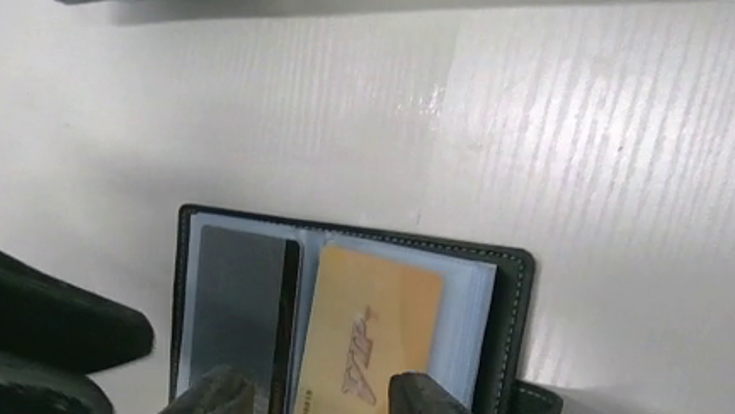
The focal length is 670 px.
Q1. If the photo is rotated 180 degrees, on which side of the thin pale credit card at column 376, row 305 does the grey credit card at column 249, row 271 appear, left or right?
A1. Right.

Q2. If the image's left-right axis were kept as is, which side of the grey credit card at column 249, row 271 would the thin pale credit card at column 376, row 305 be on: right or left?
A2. Right.

